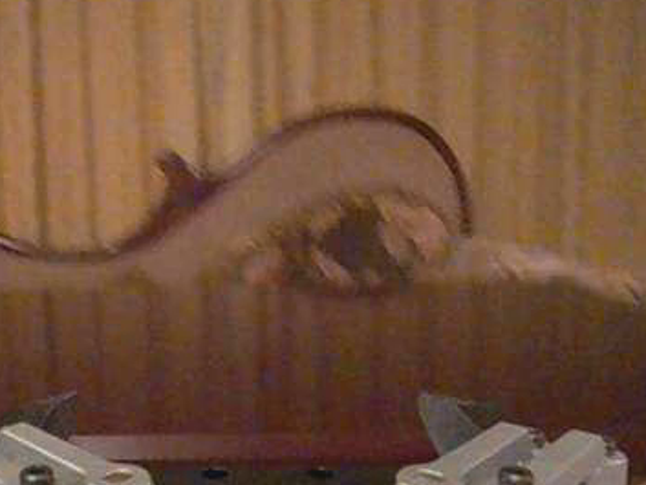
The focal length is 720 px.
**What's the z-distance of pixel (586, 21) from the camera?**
256.3 cm.

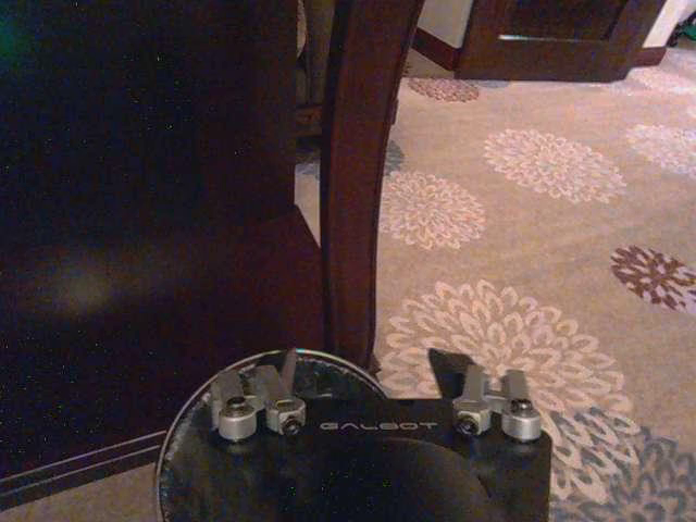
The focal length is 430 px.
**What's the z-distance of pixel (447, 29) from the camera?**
183.5 cm.

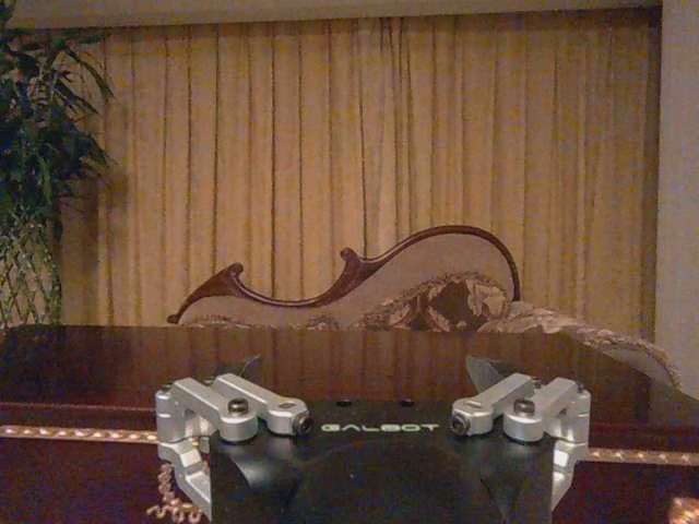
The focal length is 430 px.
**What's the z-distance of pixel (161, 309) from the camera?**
270.5 cm.

